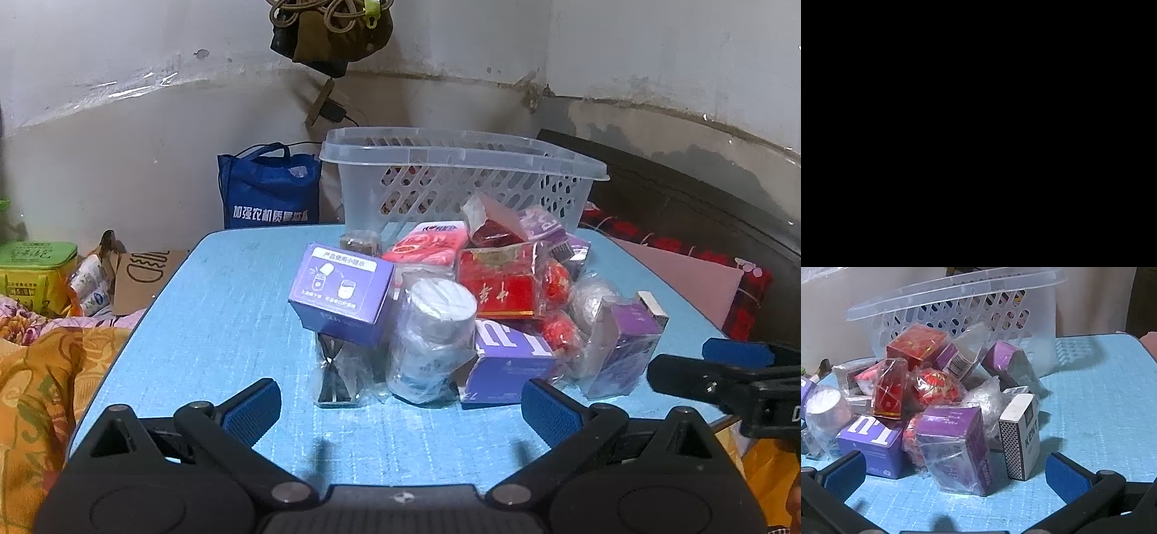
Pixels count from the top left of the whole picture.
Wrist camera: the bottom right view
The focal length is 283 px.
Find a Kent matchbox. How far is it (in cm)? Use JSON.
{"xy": [1019, 435], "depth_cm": 17.9}
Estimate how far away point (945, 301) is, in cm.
30.2
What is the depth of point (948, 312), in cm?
30.8
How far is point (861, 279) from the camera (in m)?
1.012
